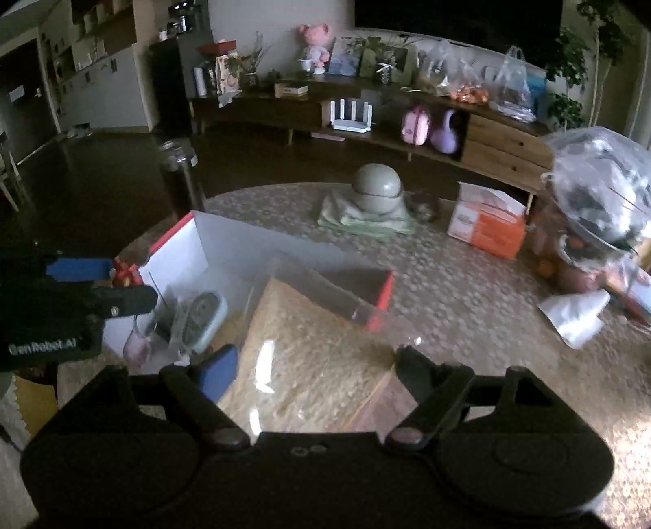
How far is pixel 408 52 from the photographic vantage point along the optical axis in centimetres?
136.5

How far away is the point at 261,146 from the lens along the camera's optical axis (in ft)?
6.295

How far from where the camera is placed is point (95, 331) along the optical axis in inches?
4.38

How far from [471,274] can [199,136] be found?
94.71 inches

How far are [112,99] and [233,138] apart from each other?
1.780m

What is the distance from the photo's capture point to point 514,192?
4.605 feet

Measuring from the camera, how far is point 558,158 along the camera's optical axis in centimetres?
34.2

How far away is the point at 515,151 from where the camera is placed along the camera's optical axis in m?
1.206

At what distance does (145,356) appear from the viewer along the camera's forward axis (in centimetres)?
34.0

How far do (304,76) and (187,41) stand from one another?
3.449 ft

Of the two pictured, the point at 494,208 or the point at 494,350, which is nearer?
the point at 494,350

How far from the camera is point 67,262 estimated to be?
0.160 metres

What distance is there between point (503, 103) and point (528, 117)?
0.153 m

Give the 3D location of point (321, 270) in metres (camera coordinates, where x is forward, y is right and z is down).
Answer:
(0.344, 0.002, -0.009)

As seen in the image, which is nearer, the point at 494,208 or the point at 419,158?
the point at 494,208

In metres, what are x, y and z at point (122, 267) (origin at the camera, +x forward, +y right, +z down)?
(0.182, -0.139, -0.008)

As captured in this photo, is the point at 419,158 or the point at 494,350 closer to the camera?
the point at 494,350

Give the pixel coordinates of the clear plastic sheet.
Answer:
(309, 358)
